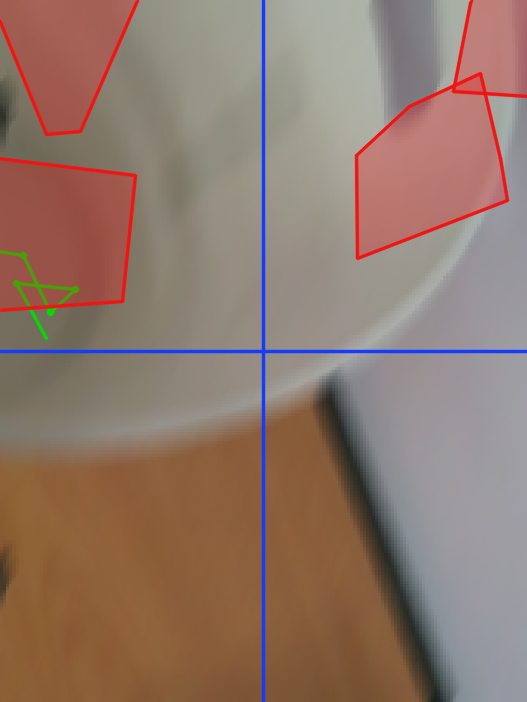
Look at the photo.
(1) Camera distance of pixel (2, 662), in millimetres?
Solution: Roughly 347 mm
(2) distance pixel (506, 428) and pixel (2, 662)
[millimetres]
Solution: Roughly 289 mm
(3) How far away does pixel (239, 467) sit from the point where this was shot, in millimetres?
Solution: Roughly 430 mm
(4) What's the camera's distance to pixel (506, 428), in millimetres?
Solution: Roughly 377 mm
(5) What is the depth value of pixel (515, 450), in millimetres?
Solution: Roughly 375 mm
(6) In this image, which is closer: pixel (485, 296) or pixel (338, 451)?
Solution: Pixel (485, 296)
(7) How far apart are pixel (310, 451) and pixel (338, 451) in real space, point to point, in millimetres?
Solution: Roughly 30 mm
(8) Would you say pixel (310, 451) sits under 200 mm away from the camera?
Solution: Nope
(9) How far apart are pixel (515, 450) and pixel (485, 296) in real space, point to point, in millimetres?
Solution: Roughly 84 mm
